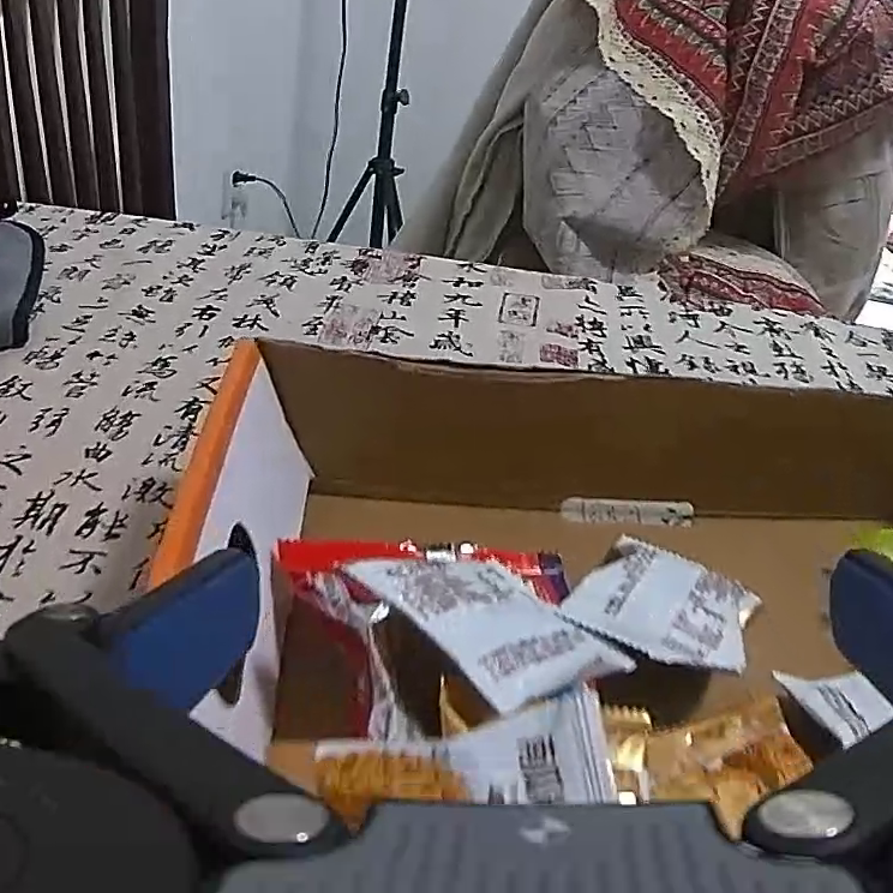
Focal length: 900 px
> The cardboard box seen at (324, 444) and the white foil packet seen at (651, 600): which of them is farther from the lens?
The cardboard box.
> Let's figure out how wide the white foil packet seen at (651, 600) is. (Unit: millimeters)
58 mm.
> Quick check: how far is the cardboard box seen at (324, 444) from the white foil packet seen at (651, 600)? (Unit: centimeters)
14.4 cm.
